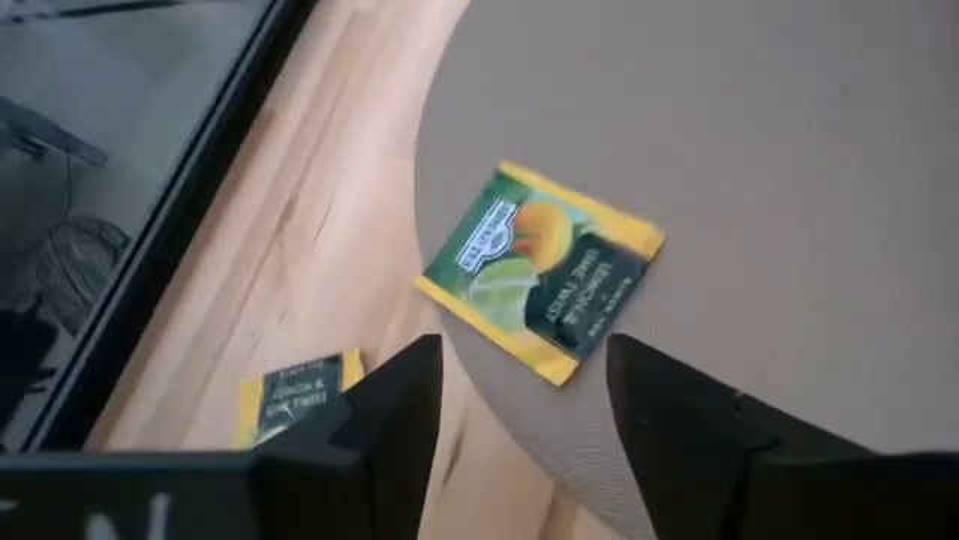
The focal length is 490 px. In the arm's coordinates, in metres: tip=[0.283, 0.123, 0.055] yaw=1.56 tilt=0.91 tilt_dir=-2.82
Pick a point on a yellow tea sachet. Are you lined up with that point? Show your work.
Yellow tea sachet: pixel (537, 267)
Where the gripper would land if lowered straight down: (584, 410)
Gap right in the image ≈ -0.011 m
Gap up in the image ≈ 0.051 m
Image right, in the arm's axes = (cos(yaw), sin(yaw)) = (cos(1.56), sin(1.56)) = (0.011, 1.000)
Image up, in the arm's axes = (-sin(yaw), cos(yaw)) = (-1.000, 0.011)
Move = gap right · image right + gap up · image up = -0.011 · (0.011, 1.000) + 0.051 · (-1.000, 0.011) = (-0.051, -0.010) m
Target = tip + move = (0.283, 0.123) + (-0.051, -0.010) = (0.232, 0.113) m
Length of the move = √((-0.051)² + (-0.010)²) = 0.052 m
Lined up (within 0.02 m)? 0.052 ≥ 0.02, so no
